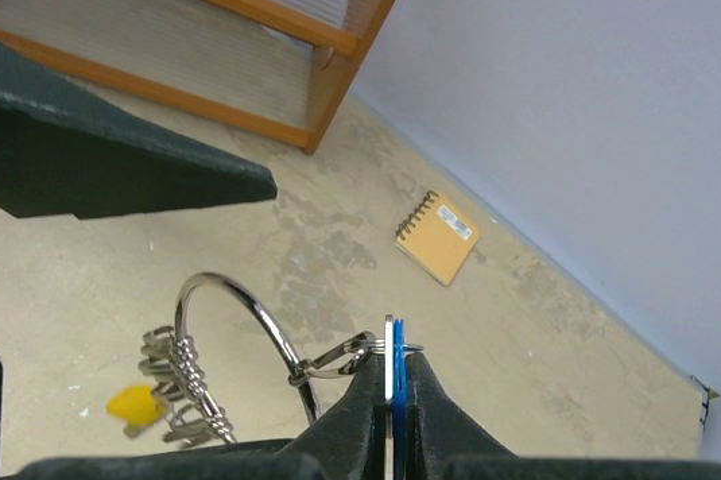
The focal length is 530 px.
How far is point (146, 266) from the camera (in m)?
0.471
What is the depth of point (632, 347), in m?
0.737
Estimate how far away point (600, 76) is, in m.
0.561
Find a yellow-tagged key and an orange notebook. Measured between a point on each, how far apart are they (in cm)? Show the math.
Yellow-tagged key: pixel (135, 406), depth ≈ 42.3 cm
Orange notebook: pixel (437, 235), depth ≈ 63.3 cm
Difference in the image plane ≈ 30.6 cm
Depth difference = 63.3 − 42.3 = 21.0 cm
Total distance = √(difference in the image plane² + depth difference²) = √(30.6² + 21.0²) = 37.1 cm
